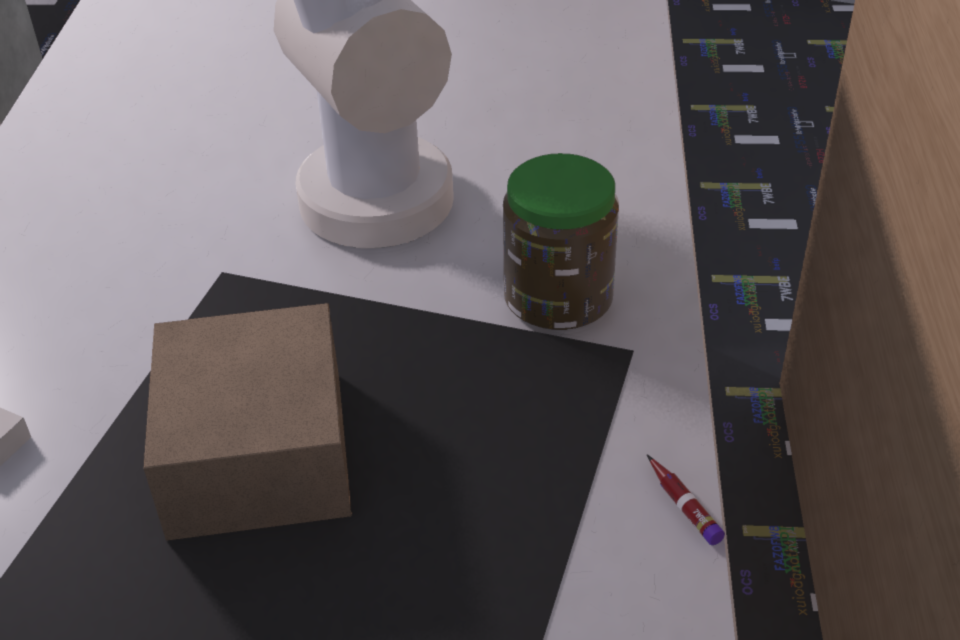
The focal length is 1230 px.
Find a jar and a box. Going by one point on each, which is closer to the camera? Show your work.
Jar: at (560, 241), depth: about 91.7 cm
Box: at (245, 422), depth: about 81.1 cm
Comparison: 81.1 < 91.7
Closer to the camera: box
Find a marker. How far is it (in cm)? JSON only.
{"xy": [688, 504], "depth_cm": 83.3}
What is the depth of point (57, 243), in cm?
108.4
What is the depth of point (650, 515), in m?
0.842
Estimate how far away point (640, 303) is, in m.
1.006
